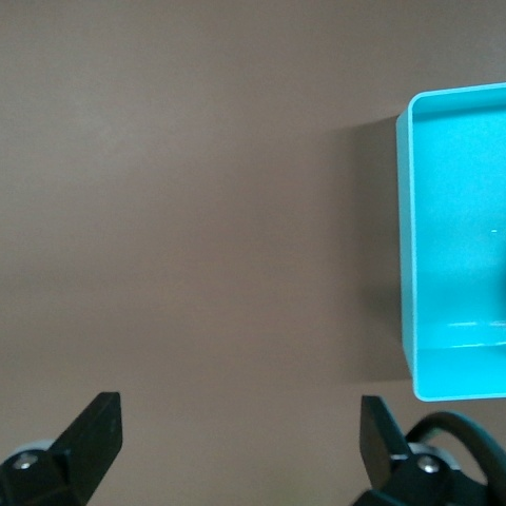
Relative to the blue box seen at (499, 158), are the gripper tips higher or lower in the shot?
lower

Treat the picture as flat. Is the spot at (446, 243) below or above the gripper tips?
above

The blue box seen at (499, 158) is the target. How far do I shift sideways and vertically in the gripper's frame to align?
right 0.278 meters, up 0.135 meters

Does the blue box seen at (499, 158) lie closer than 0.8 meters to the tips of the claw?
yes

